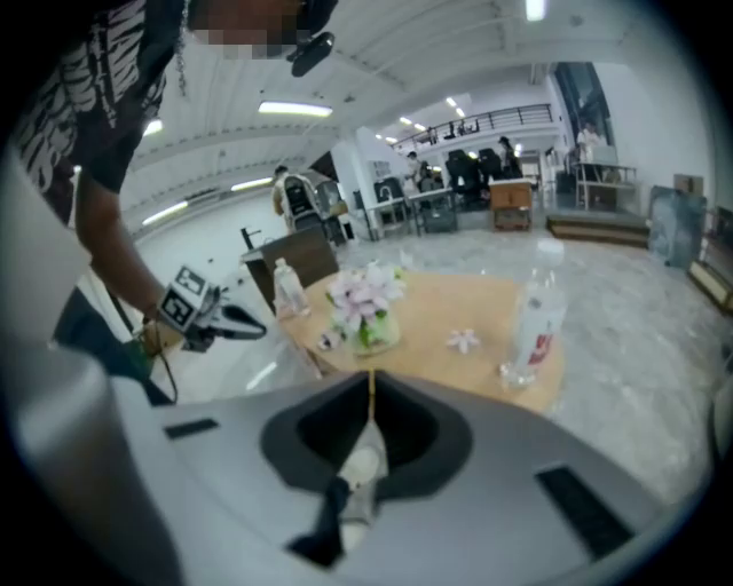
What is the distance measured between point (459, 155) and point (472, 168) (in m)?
0.367

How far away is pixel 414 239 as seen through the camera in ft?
10.305

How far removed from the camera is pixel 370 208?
3628mm

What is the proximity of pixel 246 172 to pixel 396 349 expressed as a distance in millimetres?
5484

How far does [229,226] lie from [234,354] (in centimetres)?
530.2

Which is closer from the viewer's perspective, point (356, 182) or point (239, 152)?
point (239, 152)

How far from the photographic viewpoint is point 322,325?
551 mm

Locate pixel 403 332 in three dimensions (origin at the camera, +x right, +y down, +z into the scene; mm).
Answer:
(80, 110, 421)

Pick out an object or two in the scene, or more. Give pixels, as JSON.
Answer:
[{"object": "bottle", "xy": [534, 315]}]

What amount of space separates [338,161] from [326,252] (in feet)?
13.619

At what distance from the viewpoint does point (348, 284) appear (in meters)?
0.310

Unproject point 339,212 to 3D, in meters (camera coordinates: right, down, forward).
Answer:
(-0.861, -2.047, 4.359)

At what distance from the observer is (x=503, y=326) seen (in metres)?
0.329

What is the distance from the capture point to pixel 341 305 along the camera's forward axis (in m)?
0.305

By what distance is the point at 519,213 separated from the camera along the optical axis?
80.27 inches

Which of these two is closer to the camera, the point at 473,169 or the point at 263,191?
the point at 473,169

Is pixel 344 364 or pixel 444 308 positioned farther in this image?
pixel 444 308

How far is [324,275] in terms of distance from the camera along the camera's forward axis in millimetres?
1261
